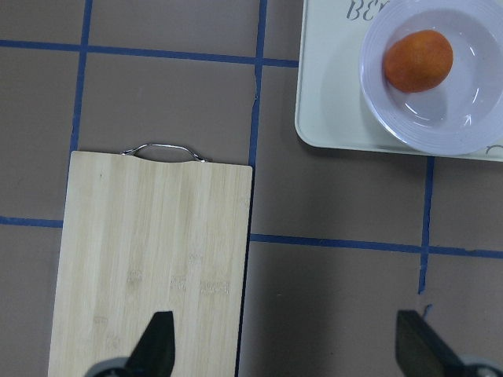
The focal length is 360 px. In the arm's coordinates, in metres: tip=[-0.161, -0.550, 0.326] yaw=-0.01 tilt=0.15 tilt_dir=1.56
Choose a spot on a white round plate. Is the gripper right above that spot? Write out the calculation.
White round plate: at (453, 118)
Where the gripper would land: (263, 242)
Offset right in the image ~ 0.258 m
Offset up in the image ~ 0.167 m
Image right, in the arm's axes = (cos(yaw), sin(yaw)) = (cos(-0.01), sin(-0.01)) = (1.000, -0.010)
Image up, in the arm's axes = (-sin(yaw), cos(yaw)) = (0.010, 1.000)
Move = offset right * image right + offset up * image up = 0.258 * (1.000, -0.010) + 0.167 * (0.010, 1.000) = (0.260, 0.164) m
Target = tip + move = (-0.161, -0.550) + (0.260, 0.164) = (0.099, -0.386) m
Length of the move = sqrt(0.260**2 + 0.164**2) = 0.307 m
Lined up (within 0.02 m)? 0.307 >= 0.02, so no
